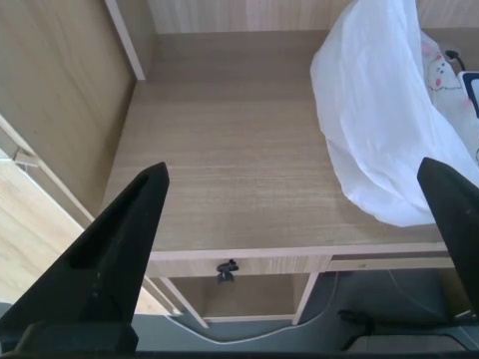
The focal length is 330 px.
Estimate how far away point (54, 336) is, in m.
0.064
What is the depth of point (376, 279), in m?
1.062
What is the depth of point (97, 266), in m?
0.081
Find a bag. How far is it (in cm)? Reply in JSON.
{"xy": [397, 116], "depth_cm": 35.2}
